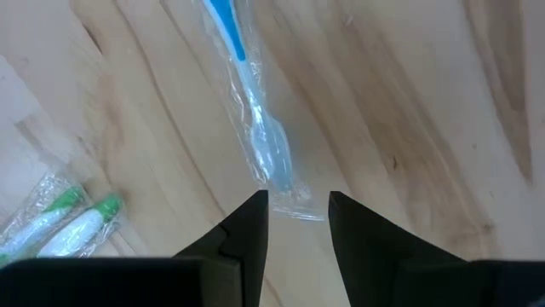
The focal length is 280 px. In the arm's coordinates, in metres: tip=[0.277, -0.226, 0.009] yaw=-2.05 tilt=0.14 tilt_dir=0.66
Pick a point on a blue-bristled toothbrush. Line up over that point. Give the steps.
Blue-bristled toothbrush: pixel (267, 135)
Spot straight below the gripper: (301, 182)
Offset right in the picture ≈ -0.015 m
Offset up in the picture ≈ 0.022 m
Picture right, in the arm's axes = (cos(yaw), sin(yaw)) = (cos(-2.05), sin(-2.05)) = (-0.461, -0.887)
Picture up, in the arm's axes = (-sin(yaw), cos(yaw)) = (0.887, -0.461)
Move = offset right * picture right + offset up * picture up = -0.015 * (-0.461, -0.887) + 0.022 * (0.887, -0.461) = (0.026, 0.003) m
Target = tip + move = (0.277, -0.226) + (0.026, 0.003) = (0.303, -0.223) m
Length of the move = sqrt(0.026^2 + 0.003^2) = 0.026 m
Lined up already (within 0.02 m)? 0.026 >= 0.02, so no
